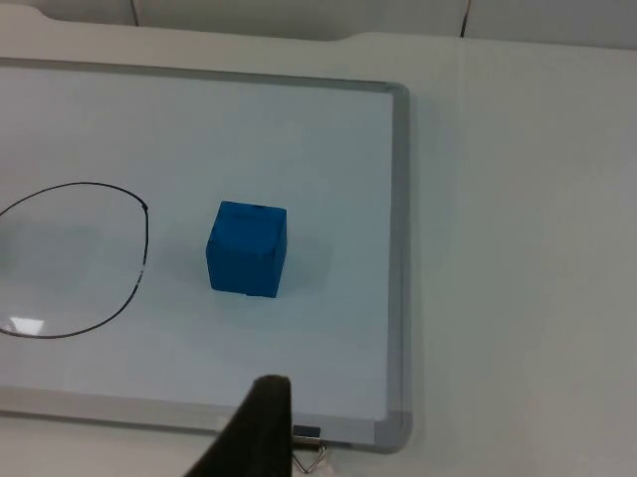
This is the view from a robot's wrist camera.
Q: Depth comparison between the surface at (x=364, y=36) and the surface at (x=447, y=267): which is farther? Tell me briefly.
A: The surface at (x=364, y=36) is farther.
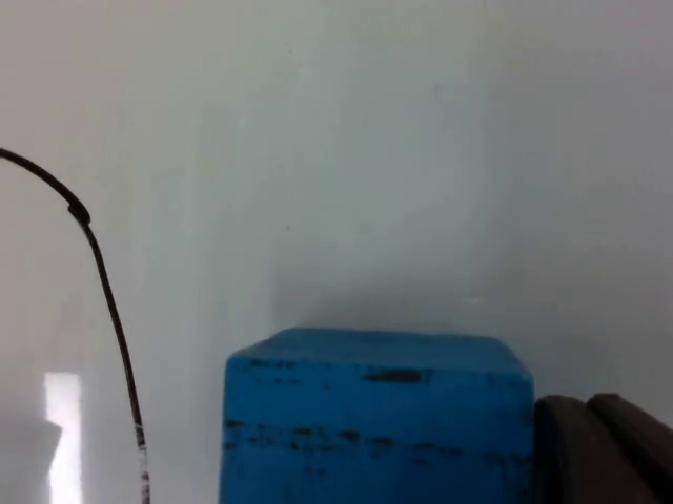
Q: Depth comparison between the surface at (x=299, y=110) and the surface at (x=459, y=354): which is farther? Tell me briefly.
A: The surface at (x=299, y=110) is farther.
